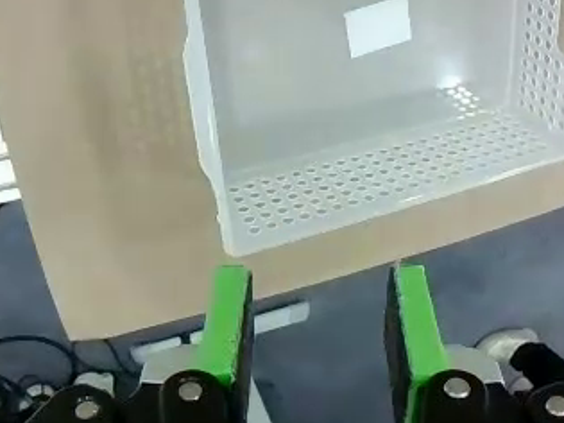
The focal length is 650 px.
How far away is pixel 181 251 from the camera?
491 millimetres

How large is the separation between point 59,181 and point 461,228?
357mm

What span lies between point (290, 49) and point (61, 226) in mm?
204

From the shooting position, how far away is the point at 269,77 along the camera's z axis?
44.0 centimetres

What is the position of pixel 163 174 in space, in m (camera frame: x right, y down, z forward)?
(-0.083, -0.025, 0.451)

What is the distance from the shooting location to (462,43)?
479 millimetres

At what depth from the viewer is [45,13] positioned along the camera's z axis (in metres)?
0.365

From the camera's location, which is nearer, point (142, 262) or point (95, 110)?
point (95, 110)

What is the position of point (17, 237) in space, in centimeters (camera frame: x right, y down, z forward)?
(-62.7, 7.1, 145.8)

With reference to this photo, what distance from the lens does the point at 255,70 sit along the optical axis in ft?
1.422

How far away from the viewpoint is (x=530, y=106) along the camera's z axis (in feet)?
1.626

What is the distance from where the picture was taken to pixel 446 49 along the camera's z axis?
478 millimetres

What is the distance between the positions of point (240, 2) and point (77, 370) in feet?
5.000

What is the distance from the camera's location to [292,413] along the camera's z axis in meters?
2.052

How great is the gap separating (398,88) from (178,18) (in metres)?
0.178

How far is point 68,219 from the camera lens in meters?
0.444

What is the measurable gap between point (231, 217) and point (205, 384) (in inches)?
12.97

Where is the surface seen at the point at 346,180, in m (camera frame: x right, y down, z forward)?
(0.046, -0.022, 0.465)

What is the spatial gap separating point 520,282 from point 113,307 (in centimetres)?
185.4
